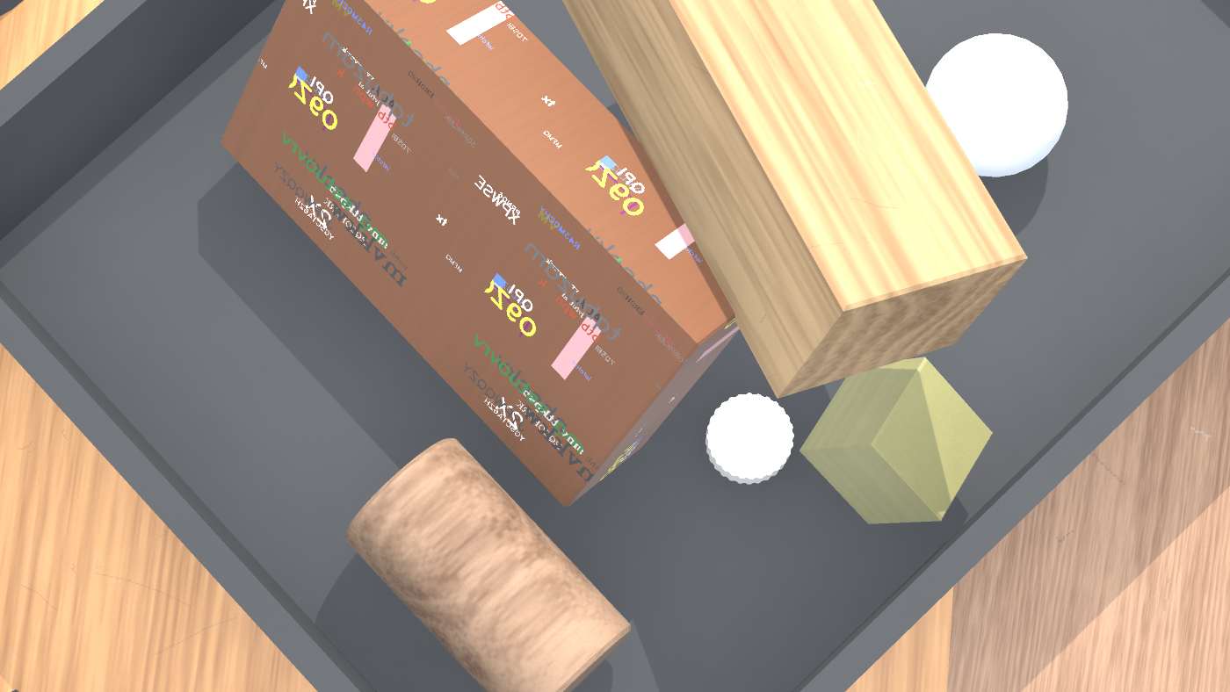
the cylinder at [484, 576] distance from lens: 0.67 m
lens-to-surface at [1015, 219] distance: 0.74 m
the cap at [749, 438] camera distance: 0.72 m
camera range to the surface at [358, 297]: 0.74 m
